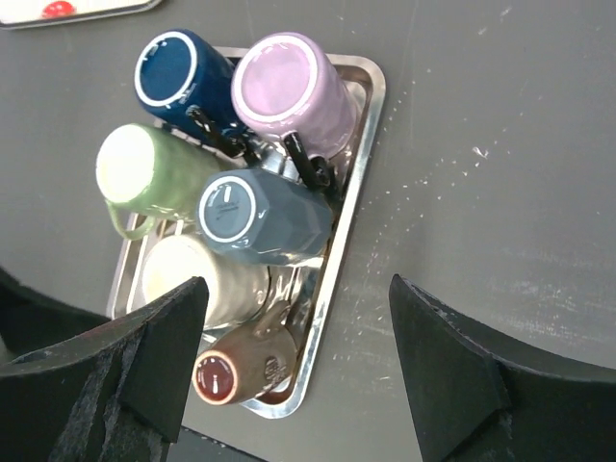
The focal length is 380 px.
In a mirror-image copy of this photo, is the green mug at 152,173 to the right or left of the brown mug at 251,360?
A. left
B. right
B. right
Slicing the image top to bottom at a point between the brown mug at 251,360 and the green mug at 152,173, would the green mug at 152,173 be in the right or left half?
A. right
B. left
B. left
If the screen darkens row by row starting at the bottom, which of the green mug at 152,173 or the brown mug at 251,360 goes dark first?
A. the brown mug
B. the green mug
A. the brown mug
